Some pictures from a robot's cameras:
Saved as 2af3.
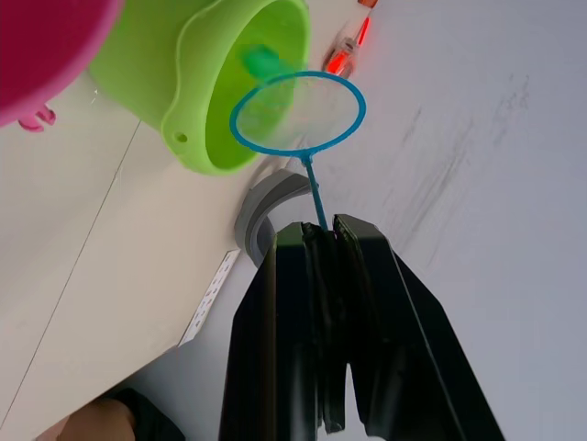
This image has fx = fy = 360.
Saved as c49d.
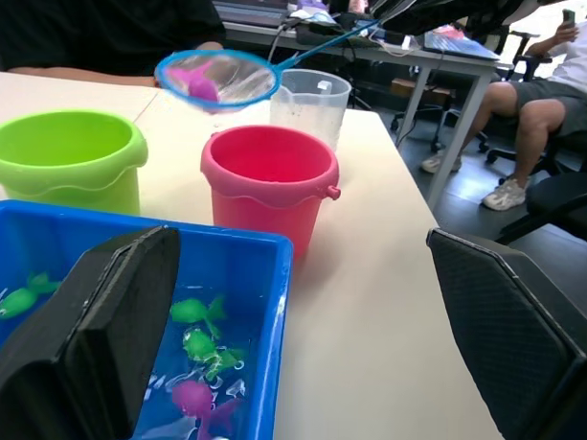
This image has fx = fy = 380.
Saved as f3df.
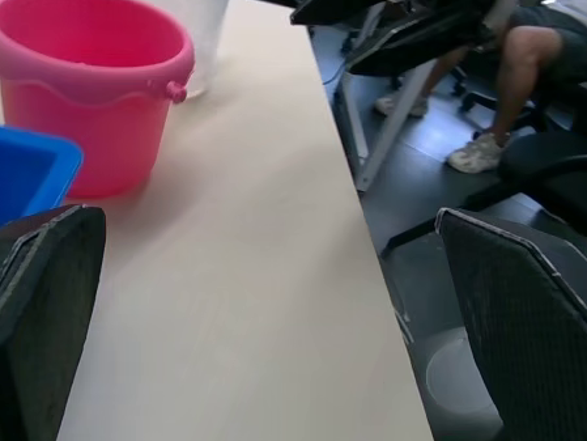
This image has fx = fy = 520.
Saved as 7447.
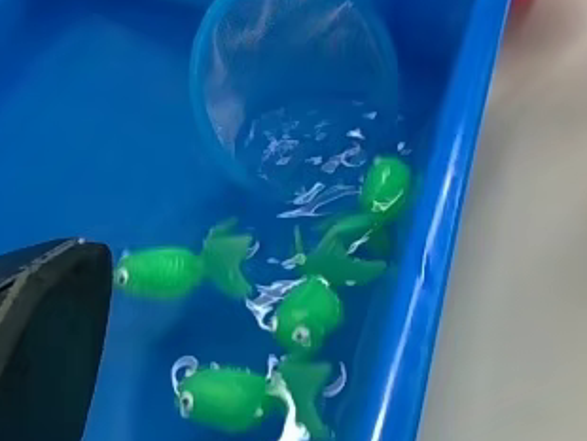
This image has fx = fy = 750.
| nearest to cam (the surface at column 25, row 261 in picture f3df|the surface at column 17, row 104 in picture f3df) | the surface at column 25, row 261 in picture f3df |
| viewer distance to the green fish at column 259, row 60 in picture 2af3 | 23 cm |
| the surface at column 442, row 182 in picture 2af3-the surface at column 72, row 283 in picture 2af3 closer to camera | the surface at column 72, row 283 in picture 2af3 |
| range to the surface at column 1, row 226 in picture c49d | 23 cm |
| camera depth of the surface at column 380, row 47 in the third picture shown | 31 cm |
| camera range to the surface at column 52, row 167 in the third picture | 18 cm |
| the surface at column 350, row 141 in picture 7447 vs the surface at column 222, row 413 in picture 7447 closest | the surface at column 222, row 413 in picture 7447 |
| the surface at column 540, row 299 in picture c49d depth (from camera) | 6 cm |
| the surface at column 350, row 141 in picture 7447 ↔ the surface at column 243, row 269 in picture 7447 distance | 6 cm |
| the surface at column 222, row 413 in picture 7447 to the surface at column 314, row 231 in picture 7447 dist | 6 cm |
